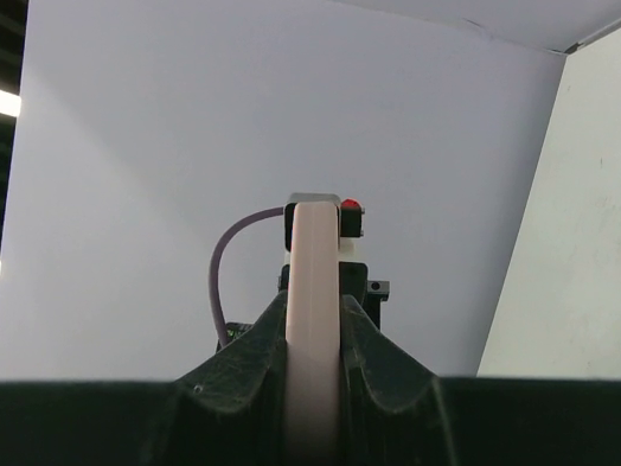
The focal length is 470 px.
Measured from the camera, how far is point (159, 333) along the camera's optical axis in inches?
34.66

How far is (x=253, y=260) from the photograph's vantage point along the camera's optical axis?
860 mm

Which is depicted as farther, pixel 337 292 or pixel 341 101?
pixel 341 101

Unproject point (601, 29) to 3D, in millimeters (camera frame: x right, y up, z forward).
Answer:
(435, 304, 681)

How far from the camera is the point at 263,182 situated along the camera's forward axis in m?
0.85

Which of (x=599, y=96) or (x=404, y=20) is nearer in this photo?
(x=599, y=96)

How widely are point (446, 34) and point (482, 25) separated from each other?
0.06 meters

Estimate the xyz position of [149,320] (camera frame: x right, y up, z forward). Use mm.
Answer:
(-300, -165, 878)

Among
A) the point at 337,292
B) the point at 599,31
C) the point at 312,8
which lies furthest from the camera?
the point at 312,8

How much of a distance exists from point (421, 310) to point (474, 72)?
0.44 metres

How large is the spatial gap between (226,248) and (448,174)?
42.4 centimetres

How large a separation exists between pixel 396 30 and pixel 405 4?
6.1 centimetres

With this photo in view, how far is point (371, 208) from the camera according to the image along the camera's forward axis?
0.85 m

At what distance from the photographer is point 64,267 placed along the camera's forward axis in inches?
34.37

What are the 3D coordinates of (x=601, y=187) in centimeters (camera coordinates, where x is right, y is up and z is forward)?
(37.2, 5.8, 58.0)

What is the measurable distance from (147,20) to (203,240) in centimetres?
39.3

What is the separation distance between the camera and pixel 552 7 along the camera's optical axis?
2.166 feet

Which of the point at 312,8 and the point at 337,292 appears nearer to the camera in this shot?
the point at 337,292

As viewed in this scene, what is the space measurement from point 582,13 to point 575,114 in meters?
0.14

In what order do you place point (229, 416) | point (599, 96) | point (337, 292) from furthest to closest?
point (599, 96) → point (337, 292) → point (229, 416)

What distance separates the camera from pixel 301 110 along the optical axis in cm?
83.2

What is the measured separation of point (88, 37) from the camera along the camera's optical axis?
0.83m

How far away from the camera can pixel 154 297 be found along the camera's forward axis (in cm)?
87.3
